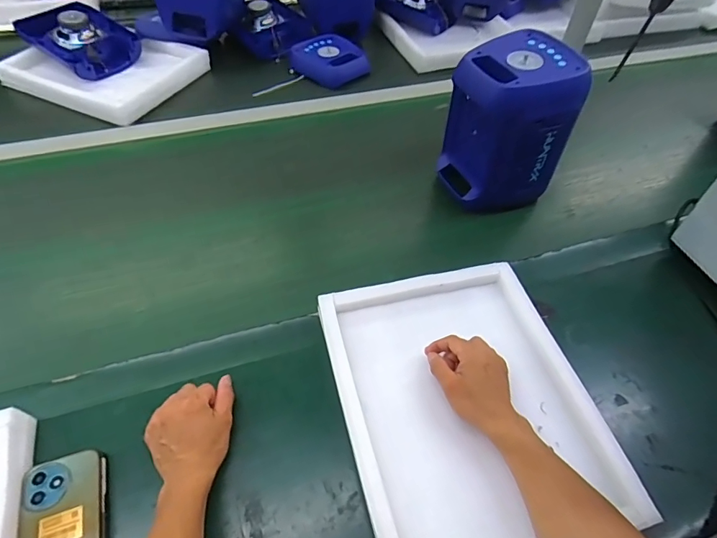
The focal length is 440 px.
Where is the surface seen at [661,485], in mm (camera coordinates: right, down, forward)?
(349, 249, 510)

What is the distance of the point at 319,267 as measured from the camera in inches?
38.62

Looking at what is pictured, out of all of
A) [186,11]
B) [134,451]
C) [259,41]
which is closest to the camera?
[134,451]

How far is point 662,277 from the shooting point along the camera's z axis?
2.399 feet

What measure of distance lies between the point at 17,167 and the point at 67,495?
0.63 m

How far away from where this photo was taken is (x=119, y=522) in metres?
0.47

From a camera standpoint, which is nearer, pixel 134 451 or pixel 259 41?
pixel 134 451

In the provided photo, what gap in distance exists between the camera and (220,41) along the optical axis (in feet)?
4.00

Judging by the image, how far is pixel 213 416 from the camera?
19.87 inches

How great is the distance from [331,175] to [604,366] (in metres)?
0.61

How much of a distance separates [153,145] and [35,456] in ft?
1.97

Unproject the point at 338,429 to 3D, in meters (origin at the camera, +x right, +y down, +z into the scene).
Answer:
(-0.024, 0.194, 0.538)

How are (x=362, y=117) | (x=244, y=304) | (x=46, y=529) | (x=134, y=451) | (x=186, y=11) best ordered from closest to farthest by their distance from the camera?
(x=46, y=529)
(x=134, y=451)
(x=244, y=304)
(x=362, y=117)
(x=186, y=11)

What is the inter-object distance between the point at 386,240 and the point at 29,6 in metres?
1.24

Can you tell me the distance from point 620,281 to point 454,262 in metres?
0.28

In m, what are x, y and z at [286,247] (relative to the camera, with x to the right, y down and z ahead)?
(-0.159, -0.048, 0.973)

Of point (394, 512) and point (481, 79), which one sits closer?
point (394, 512)

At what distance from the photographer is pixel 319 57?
3.547 ft

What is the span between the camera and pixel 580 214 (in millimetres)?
790

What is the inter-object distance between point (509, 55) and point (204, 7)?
731 mm

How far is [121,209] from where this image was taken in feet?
2.93

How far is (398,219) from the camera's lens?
91.8 centimetres

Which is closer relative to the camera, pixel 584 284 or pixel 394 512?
pixel 394 512
